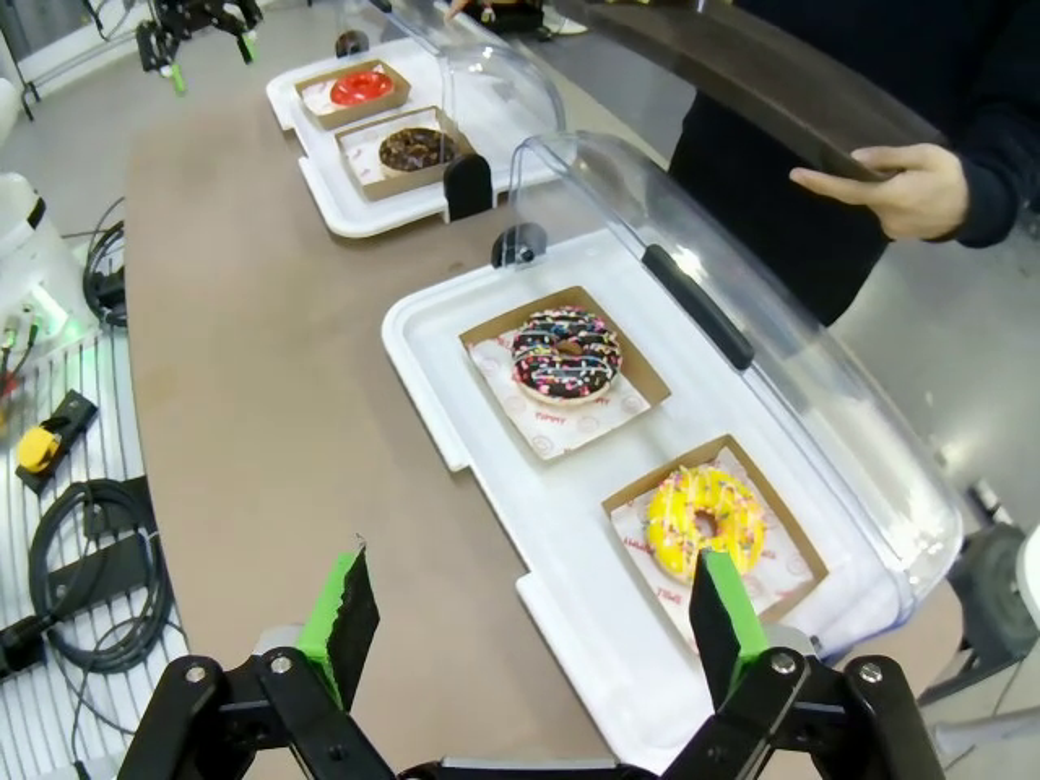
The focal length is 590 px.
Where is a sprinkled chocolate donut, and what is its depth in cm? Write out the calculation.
Location: (564, 348)
Opposite edges: (512, 355), (619, 355)
Size in the image = 619 - 512 = 107 px
Actual size ≈ 9.0 cm
Depth = focal length × actual size / size in the image = 590 × 9.0 / 107 = 49.6 cm
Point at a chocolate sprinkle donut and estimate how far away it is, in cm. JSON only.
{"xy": [410, 150], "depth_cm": 65.7}
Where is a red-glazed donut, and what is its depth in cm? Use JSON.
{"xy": [355, 88], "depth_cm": 72.3}
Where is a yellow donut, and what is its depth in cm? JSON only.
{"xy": [702, 494], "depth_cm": 42.7}
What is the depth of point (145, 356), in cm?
52.2
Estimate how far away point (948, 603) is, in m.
0.417
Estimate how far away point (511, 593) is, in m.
0.423
